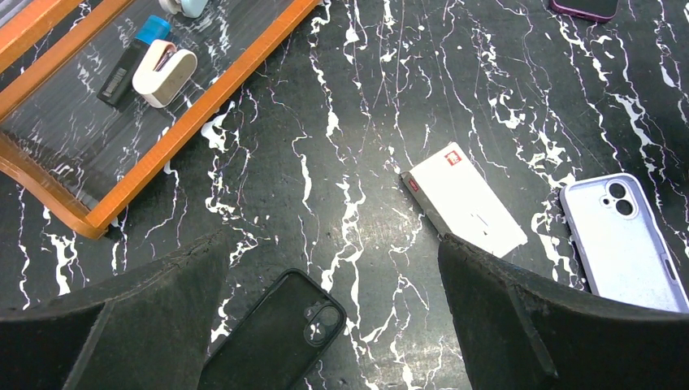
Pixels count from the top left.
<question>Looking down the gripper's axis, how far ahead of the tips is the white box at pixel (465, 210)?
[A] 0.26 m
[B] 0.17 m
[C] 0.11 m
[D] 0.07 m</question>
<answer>C</answer>
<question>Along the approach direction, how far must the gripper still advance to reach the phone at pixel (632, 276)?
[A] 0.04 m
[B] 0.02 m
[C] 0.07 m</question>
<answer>C</answer>
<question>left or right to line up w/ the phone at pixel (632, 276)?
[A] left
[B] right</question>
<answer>B</answer>
